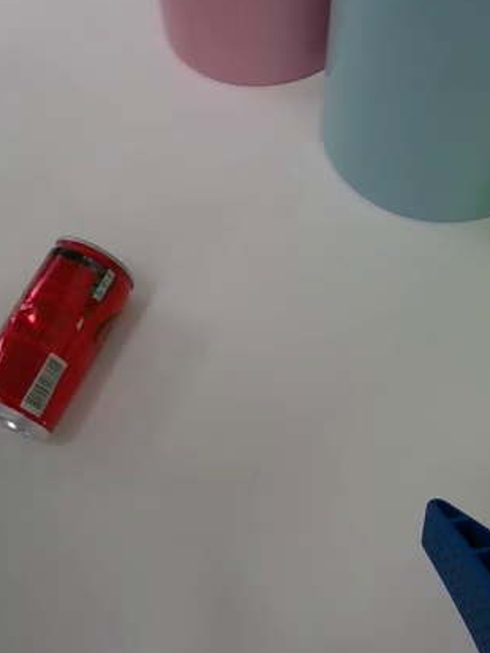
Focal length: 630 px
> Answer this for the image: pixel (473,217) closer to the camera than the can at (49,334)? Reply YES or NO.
NO
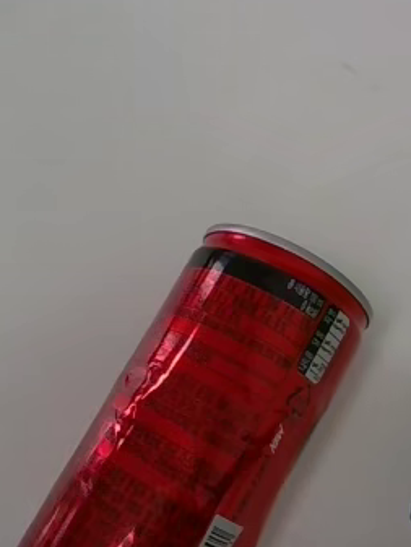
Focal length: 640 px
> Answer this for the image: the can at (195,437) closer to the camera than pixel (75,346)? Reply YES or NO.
YES
